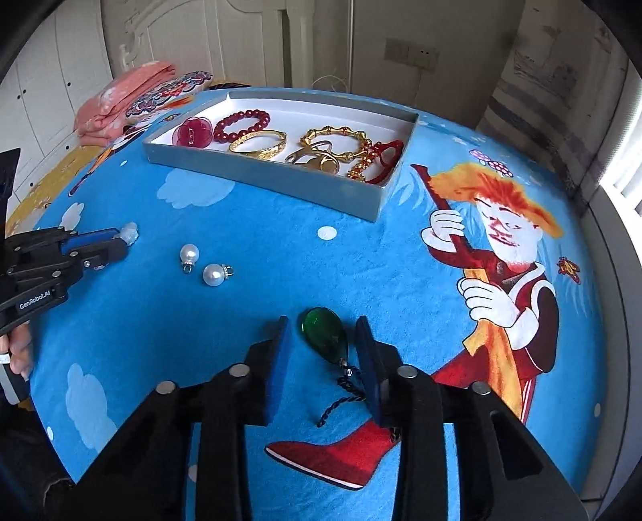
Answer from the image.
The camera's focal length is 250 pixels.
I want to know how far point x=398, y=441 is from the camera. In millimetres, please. 94 mm
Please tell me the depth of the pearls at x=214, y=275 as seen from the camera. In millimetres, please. 138 mm
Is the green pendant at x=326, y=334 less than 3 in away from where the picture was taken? no
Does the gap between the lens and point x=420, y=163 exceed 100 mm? yes
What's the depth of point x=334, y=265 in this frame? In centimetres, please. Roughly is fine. 15 cm
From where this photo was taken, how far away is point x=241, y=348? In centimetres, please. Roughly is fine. 12 cm
